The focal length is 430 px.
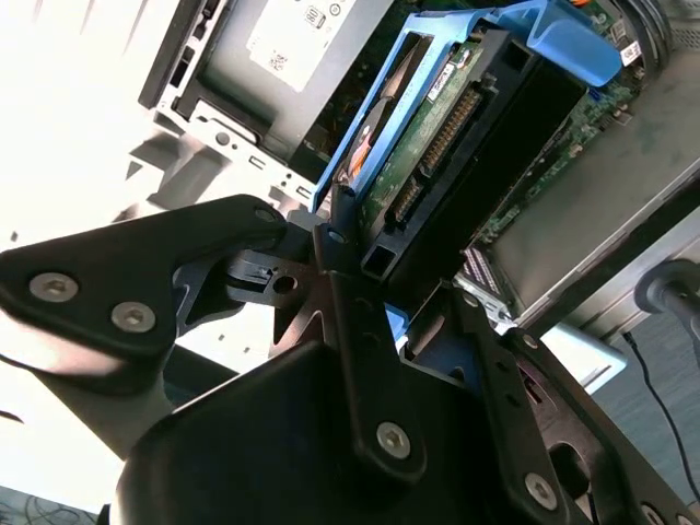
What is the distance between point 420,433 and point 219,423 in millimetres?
32

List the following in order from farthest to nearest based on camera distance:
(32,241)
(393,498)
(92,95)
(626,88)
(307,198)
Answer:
(32,241) → (92,95) → (626,88) → (307,198) → (393,498)

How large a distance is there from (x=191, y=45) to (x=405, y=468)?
0.895 ft

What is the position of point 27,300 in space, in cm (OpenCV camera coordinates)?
(-4.7, 0.6, 6.3)

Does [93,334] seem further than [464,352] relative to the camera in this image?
No

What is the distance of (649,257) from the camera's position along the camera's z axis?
0.532 m

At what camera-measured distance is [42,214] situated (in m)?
0.507

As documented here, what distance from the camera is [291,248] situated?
11.7 centimetres

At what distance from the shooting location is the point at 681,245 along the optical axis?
524mm

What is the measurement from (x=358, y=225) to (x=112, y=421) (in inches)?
3.62

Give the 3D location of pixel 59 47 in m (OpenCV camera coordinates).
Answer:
(-0.280, -0.205, 0.413)

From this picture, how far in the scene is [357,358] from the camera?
0.078 metres

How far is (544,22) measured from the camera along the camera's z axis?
94 millimetres

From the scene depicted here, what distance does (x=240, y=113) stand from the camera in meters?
0.286

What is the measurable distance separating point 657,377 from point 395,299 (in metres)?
2.218

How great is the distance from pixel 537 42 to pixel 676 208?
0.291 m

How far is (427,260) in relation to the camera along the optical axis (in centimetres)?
12.7

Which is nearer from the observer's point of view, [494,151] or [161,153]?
[494,151]

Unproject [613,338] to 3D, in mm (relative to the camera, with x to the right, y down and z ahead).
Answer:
(369, 110, 599)

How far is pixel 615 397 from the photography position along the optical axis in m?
1.908

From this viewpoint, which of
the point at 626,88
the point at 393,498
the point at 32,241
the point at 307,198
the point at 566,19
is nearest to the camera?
the point at 393,498

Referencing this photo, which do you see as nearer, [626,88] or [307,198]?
[307,198]

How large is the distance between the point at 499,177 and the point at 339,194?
57 mm
